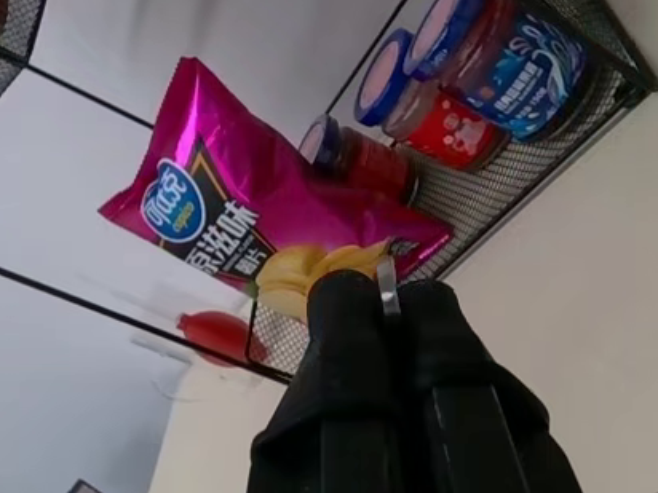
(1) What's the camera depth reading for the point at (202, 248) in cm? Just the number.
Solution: 40.0
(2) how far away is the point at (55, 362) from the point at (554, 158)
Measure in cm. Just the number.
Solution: 90.6
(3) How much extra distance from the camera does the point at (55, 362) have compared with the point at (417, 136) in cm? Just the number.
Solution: 61.7
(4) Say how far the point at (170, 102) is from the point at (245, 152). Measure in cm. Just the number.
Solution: 5.5
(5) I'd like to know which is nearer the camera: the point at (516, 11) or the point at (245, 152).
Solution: point at (516, 11)
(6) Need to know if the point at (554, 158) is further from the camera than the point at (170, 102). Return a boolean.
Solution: False
